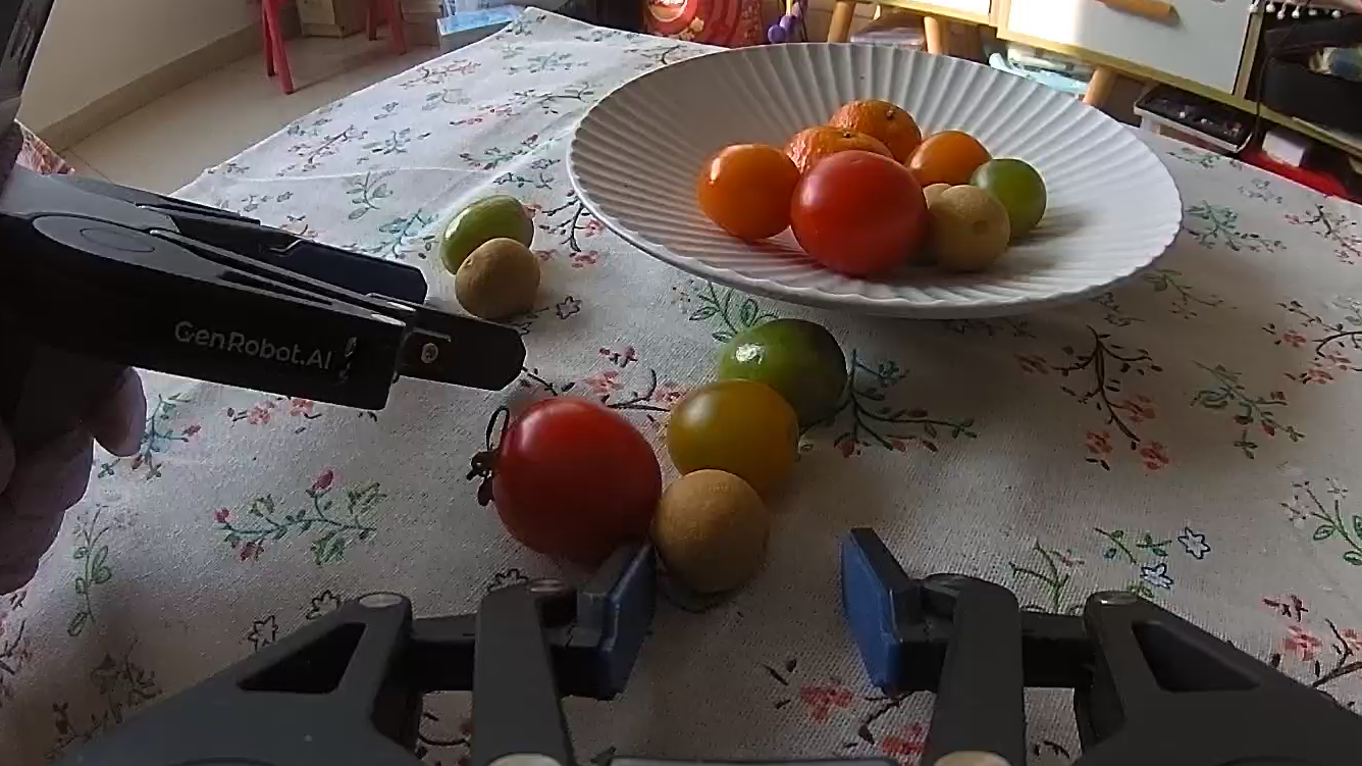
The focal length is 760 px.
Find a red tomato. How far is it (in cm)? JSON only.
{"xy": [575, 478], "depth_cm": 15.3}
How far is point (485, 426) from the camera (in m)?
0.201
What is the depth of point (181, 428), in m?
0.198
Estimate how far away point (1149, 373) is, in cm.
20.8
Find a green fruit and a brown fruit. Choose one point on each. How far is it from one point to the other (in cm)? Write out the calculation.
Green fruit: at (786, 368), depth: about 18.6 cm
Brown fruit: at (710, 531), depth: about 14.9 cm
Offset across the image: about 3.7 cm
Depth offset = 18.6 - 14.9 = 3.7 cm
Total distance = sqrt(offset across the image^2 + depth offset^2) = sqrt(3.7^2 + 3.7^2) = 5.2 cm
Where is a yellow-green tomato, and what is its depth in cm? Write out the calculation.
Location: (733, 435)
Edges: (670, 412), (798, 450)
Size in the image = sqrt((798 - 670)^2 + (450 - 412)^2) = 134 px
Actual size: about 3.1 cm
Distance from the camera = focal length * actual size / size in the image = 760 * 3.1 / 134 = 17.6 cm
